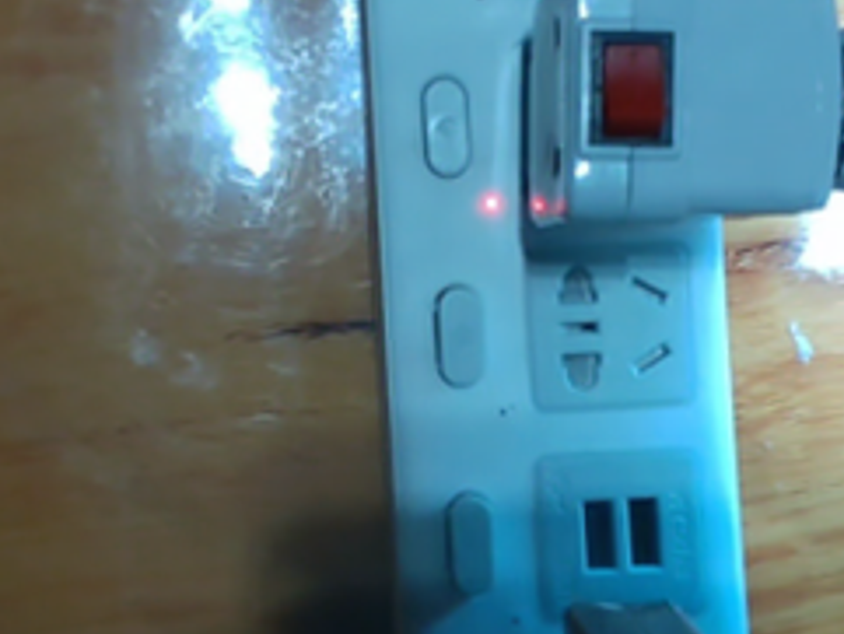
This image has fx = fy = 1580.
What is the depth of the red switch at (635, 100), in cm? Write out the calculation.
Real span: about 1.6 cm
Edge pixels: (635, 40), (635, 141)
Span in pixels = 141 - 40 = 101 px
Depth = focal length * real span / span in pixels = 1580 * 1.6 / 101 = 25.0 cm
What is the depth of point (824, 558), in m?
0.351
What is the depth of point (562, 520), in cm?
31.9
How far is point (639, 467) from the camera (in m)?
0.320
